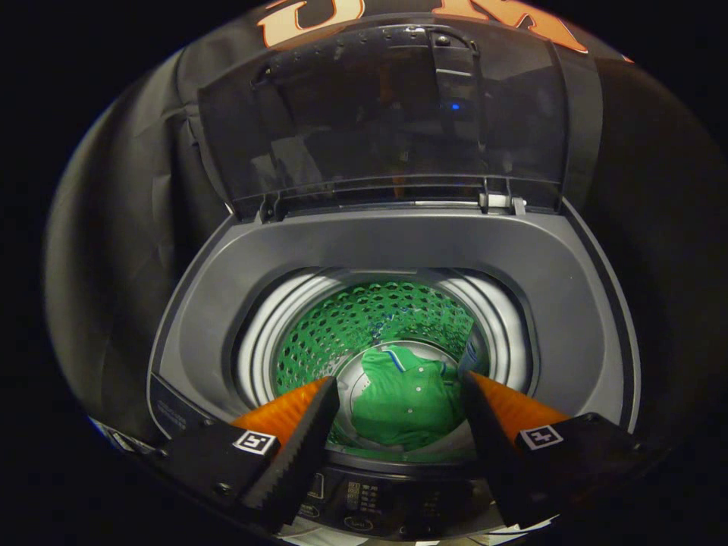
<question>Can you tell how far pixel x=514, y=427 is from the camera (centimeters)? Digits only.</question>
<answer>6.9</answer>
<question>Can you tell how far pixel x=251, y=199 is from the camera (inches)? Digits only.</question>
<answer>10.2</answer>
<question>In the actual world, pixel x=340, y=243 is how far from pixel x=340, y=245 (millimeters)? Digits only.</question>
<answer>3</answer>
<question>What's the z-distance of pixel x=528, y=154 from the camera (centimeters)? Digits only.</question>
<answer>15.8</answer>
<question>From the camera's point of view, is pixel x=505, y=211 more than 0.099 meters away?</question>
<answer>yes</answer>
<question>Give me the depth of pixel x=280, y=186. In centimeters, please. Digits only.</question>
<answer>24.3</answer>
